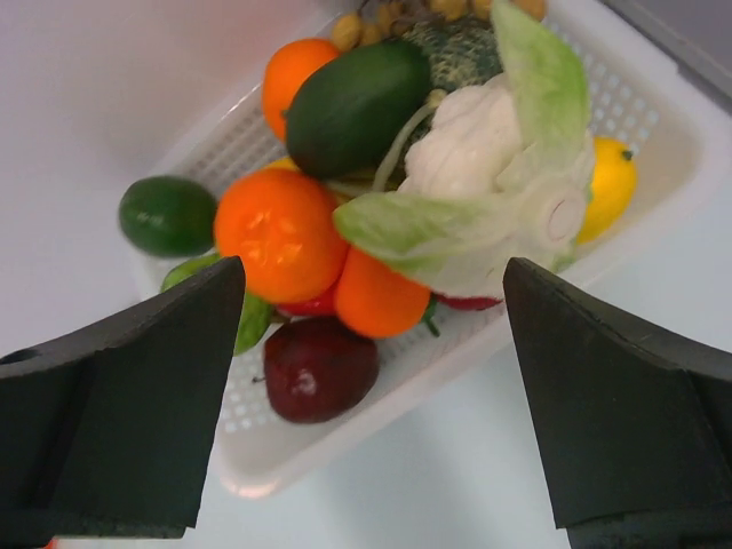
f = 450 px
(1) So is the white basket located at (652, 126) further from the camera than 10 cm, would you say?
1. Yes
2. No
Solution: 1
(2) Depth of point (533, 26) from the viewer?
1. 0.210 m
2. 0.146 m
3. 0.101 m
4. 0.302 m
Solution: 1
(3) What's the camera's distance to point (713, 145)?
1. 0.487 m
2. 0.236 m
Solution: 2
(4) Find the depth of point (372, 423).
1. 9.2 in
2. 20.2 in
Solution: 1
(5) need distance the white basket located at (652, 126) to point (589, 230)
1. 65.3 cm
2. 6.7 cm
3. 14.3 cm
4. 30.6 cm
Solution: 2
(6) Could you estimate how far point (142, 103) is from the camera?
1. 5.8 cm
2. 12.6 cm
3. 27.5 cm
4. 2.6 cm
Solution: 3
